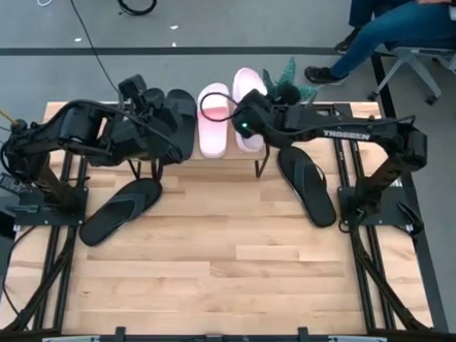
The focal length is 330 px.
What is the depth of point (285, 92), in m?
0.823
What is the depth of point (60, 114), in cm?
51.9
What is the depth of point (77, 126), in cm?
48.9
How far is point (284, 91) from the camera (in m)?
0.822
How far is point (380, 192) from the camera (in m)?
0.873
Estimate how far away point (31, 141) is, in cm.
55.2
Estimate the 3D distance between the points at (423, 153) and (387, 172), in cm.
11.2
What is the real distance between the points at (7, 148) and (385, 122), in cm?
72.5
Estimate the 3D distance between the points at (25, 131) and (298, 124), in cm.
53.3
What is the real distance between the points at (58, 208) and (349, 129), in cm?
76.8
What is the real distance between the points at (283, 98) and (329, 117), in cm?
16.1
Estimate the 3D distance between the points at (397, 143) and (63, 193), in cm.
82.0
